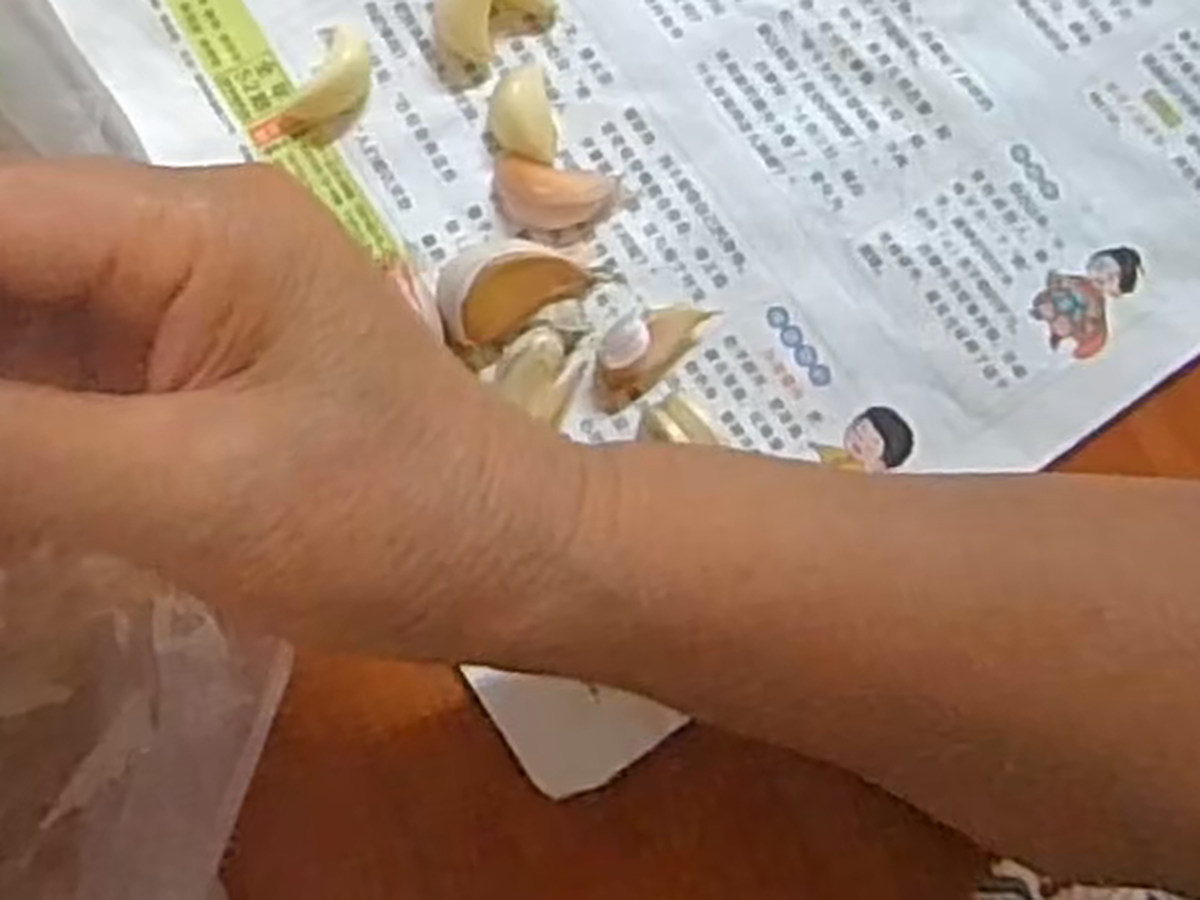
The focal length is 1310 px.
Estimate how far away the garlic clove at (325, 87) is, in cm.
33.5
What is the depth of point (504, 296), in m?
0.318
